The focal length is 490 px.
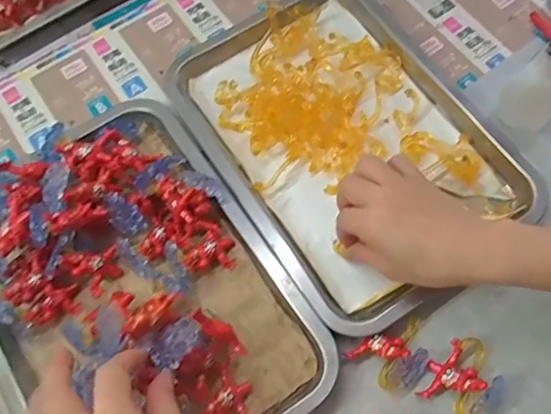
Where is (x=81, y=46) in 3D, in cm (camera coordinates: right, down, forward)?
(-19.0, -15.7, 52.6)

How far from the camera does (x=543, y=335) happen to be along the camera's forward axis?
1.108ft

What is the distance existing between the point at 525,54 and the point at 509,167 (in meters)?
0.14

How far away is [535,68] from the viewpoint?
36.0 centimetres

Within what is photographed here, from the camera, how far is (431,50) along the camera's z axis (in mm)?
469

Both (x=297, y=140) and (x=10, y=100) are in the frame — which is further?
(x=10, y=100)

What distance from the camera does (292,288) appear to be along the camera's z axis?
0.36m

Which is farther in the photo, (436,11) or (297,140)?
(436,11)

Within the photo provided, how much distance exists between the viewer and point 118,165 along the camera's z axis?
416 mm

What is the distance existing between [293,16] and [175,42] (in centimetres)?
12.1

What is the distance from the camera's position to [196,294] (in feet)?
1.28

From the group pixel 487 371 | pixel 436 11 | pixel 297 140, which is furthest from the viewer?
pixel 436 11

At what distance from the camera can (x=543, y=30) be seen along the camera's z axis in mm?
457

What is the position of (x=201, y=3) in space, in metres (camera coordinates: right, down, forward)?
(-0.073, -0.205, 0.529)

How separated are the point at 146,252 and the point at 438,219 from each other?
227mm

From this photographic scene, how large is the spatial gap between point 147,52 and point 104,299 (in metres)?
0.26

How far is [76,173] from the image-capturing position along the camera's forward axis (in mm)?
417

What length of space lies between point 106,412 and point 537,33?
0.48 m

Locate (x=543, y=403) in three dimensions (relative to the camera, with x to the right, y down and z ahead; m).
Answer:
(0.191, 0.139, 0.316)

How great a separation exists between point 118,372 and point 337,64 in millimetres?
323

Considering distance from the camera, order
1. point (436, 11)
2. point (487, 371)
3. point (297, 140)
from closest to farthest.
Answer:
point (487, 371), point (297, 140), point (436, 11)

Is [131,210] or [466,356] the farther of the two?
[131,210]

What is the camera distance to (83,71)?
51.2 centimetres
